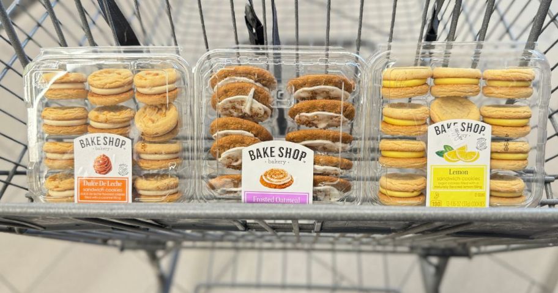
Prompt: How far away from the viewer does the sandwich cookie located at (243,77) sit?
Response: Depth: 67.5 cm.

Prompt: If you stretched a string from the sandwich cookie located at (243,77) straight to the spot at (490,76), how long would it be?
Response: Straight line: 25.4 cm.

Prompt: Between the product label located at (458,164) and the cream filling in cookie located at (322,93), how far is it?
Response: About 15.7 cm apart.

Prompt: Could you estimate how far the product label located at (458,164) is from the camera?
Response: 65.3 cm from the camera.

